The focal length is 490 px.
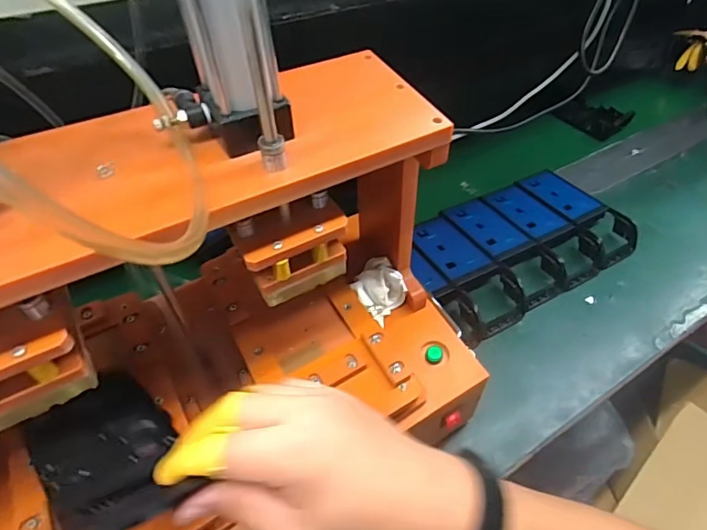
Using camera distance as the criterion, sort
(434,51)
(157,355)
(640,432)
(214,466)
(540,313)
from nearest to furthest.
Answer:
(214,466) → (157,355) → (540,313) → (640,432) → (434,51)

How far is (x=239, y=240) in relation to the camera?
1.157 ft

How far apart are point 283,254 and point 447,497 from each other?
18.2cm

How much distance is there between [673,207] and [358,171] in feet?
2.479

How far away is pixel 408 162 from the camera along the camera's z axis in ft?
1.333

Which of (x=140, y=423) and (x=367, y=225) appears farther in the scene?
(x=367, y=225)

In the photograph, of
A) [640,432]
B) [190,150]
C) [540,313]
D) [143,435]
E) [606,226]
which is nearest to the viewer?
[190,150]

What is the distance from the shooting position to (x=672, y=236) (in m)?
0.756

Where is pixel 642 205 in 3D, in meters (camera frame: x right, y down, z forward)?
(0.527, -0.108, 0.819)

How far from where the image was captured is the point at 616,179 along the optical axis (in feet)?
2.864

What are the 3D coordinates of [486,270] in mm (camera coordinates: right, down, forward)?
(189, 7, 665)

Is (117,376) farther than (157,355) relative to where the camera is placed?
No

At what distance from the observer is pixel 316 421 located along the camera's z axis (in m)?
0.266

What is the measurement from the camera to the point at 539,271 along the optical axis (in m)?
0.704

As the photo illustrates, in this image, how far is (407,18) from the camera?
148.7cm

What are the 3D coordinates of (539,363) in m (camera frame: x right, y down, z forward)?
(0.245, 0.129, 0.615)

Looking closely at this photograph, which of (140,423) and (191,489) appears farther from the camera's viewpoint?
(140,423)

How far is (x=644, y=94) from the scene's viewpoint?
1.142m

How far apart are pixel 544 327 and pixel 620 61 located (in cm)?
86.7

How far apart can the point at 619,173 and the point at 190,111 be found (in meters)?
0.842

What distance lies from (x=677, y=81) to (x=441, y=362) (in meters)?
1.094

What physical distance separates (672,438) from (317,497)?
84.9cm

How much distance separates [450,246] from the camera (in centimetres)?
71.2
